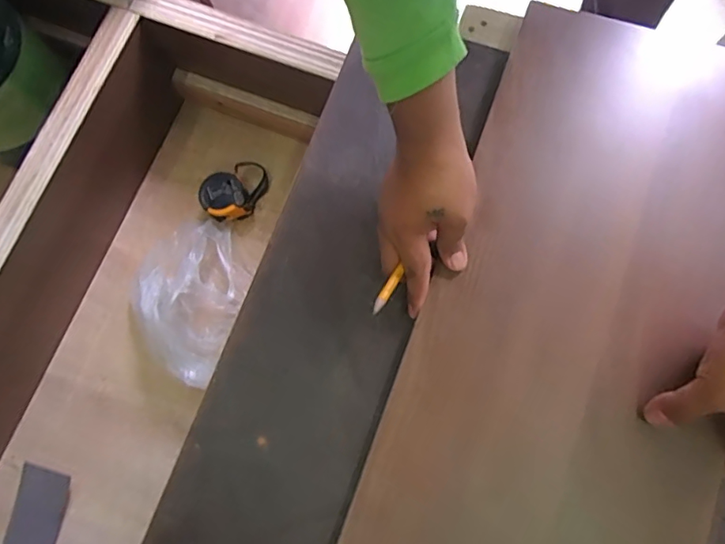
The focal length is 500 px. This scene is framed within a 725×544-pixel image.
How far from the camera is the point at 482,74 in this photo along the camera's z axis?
0.495 meters

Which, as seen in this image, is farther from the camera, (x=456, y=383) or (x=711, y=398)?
(x=456, y=383)

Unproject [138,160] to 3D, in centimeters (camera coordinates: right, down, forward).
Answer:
(-29.5, -14.6, 66.3)

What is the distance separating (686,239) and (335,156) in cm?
32.6

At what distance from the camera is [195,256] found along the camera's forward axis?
61.2cm

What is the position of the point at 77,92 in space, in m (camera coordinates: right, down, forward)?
(-0.310, -0.196, 0.548)

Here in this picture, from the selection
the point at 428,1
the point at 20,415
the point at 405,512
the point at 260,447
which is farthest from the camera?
the point at 20,415

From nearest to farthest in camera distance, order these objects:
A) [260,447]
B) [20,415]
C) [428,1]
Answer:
[428,1] < [260,447] < [20,415]

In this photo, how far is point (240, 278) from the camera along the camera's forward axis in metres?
0.647

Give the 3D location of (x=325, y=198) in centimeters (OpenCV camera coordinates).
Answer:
(-3.7, -7.2, 49.7)

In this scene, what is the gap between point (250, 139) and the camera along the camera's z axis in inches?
27.23

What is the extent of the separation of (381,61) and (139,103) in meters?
0.395

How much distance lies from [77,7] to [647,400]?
3.068 feet

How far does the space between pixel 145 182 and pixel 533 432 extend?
1.874 feet

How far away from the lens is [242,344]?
1.546 feet

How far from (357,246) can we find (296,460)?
20.3cm

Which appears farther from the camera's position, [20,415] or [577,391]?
[20,415]

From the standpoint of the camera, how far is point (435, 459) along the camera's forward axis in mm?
416

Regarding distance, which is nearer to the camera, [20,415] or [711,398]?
[711,398]

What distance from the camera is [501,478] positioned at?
16.09 inches

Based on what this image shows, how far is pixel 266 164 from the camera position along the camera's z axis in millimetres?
687

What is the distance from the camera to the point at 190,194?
68.4 cm

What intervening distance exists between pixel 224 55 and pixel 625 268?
1.868 ft
